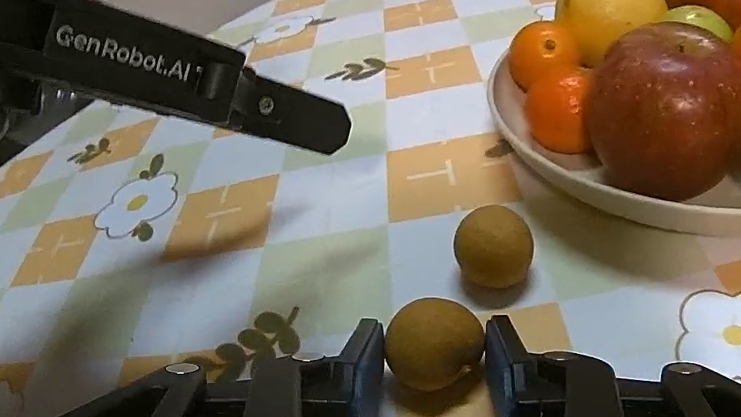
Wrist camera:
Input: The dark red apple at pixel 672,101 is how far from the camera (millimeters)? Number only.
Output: 170
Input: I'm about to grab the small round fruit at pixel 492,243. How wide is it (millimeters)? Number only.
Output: 26
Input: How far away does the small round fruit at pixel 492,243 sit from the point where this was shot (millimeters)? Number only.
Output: 182
